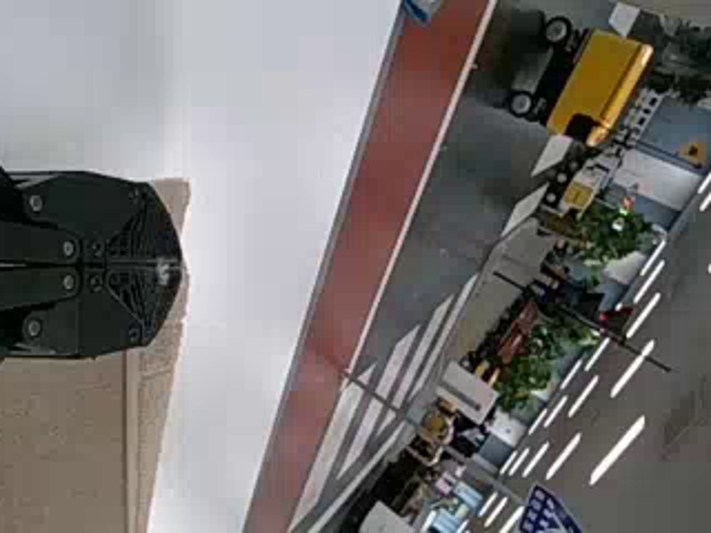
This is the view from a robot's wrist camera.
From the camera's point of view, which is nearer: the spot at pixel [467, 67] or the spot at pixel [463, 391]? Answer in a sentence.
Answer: Comparing the spot at pixel [467, 67] with the spot at pixel [463, 391], the nearer to the camera is the spot at pixel [467, 67].
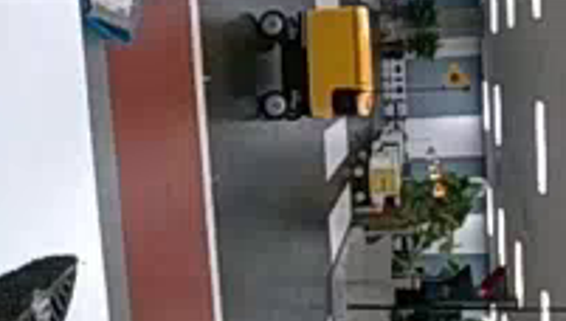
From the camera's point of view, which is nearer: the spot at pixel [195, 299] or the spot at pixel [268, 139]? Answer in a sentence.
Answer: Comparing the spot at pixel [195, 299] with the spot at pixel [268, 139], the nearer to the camera is the spot at pixel [195, 299].
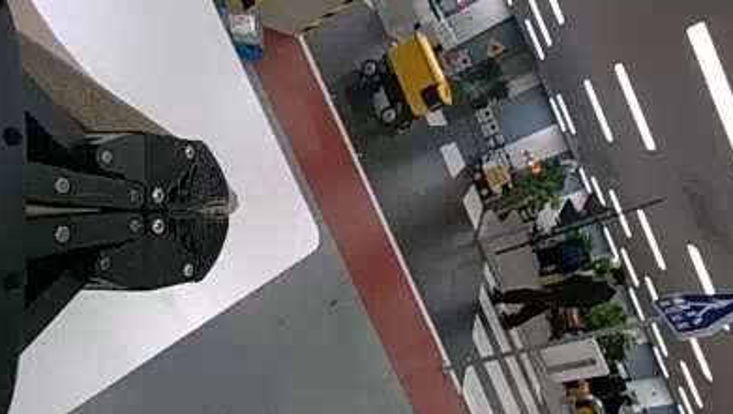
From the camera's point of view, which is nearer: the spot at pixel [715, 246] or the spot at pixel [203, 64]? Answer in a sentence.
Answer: Comparing the spot at pixel [715, 246] with the spot at pixel [203, 64], the nearer to the camera is the spot at pixel [203, 64].
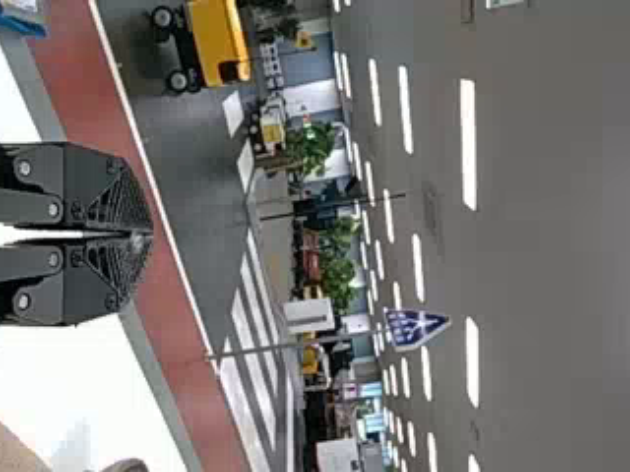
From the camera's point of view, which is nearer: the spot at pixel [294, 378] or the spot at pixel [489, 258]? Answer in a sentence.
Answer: Comparing the spot at pixel [294, 378] with the spot at pixel [489, 258], the nearer to the camera is the spot at pixel [489, 258].
